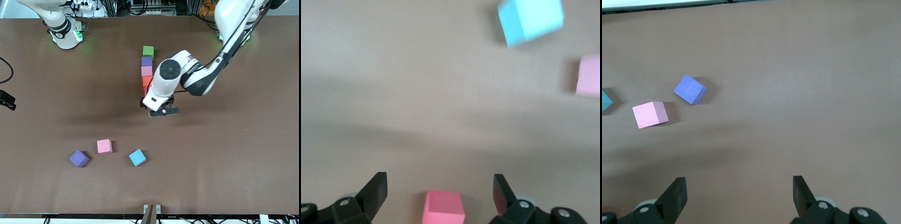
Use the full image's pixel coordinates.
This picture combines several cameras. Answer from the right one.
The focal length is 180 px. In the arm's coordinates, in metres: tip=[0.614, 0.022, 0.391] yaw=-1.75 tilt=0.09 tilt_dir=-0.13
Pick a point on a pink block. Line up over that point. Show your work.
Pink block: pixel (649, 114)
Where the gripper would land: (748, 129)
Error right in the image: about -0.267 m
Error up in the image: about 0.050 m
Image right, in the arm's axes = (cos(yaw), sin(yaw)) = (cos(-1.75), sin(-1.75)) = (-0.178, -0.984)
Image up, in the arm's axes = (-sin(yaw), cos(yaw)) = (0.984, -0.178)
Move = error right * image right + error up * image up = -0.267 * (-0.178, -0.984) + 0.050 * (0.984, -0.178) = (0.097, 0.254) m
New position = tip + move = (0.614, 0.022) + (0.097, 0.254) = (0.711, 0.276) m
Length of the move = sqrt(0.097^2 + 0.254^2) = 0.272 m
Lined up before moving (within 0.02 m)? 0.272 >= 0.02, so no
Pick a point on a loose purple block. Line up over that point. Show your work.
Loose purple block: pixel (690, 89)
Where the gripper would land: (748, 129)
Error right in the image: about -0.154 m
Error up in the image: about 0.116 m
Image right, in the arm's axes = (cos(yaw), sin(yaw)) = (cos(-1.75), sin(-1.75)) = (-0.178, -0.984)
Image up, in the arm's axes = (-sin(yaw), cos(yaw)) = (0.984, -0.178)
Move = error right * image right + error up * image up = -0.154 * (-0.178, -0.984) + 0.116 * (0.984, -0.178) = (0.142, 0.131) m
New position = tip + move = (0.614, 0.022) + (0.142, 0.131) = (0.756, 0.153) m
Length of the move = sqrt(0.142^2 + 0.131^2) = 0.193 m
Lined up before moving (within 0.02 m)? 0.193 >= 0.02, so no
